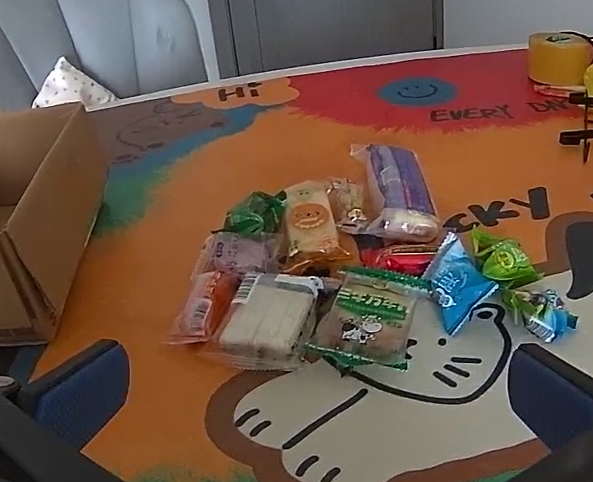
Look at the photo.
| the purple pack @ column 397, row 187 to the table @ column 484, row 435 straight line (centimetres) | 21 |
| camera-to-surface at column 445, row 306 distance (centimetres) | 37 |
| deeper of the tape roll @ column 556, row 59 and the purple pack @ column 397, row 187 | tape roll |
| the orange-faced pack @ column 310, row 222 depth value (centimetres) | 44 |
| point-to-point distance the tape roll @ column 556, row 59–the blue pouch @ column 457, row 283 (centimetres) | 43 |
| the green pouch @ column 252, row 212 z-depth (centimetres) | 44 |
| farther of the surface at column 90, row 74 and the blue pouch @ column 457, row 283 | surface at column 90, row 74 |
